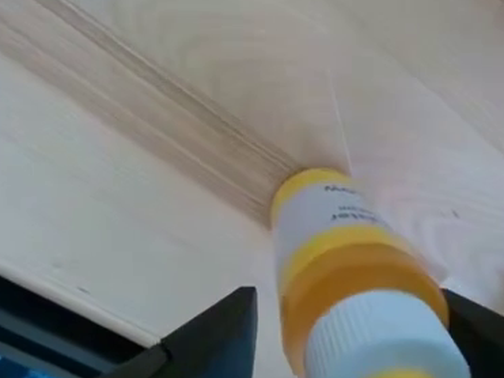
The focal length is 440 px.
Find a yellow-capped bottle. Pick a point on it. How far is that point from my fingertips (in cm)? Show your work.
Where the fingertips would meet: at (348, 307), depth ≈ 10.9 cm
Yellow-capped bottle: at (356, 310), depth ≈ 7.5 cm
Forward = object depth − fingertip depth = 7.5 − 10.9 = -3.4 cm
Right of the fingertips ≈ -0.2 cm
Down from the fingertips ≈ -0.5 cm
Distance = √(forward² + right² + down²) = √((-3.4)² + (-0.2)² + (-0.5)²) = 3.4 cm
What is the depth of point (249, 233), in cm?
16.3
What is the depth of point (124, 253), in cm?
16.1
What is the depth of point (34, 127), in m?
0.141
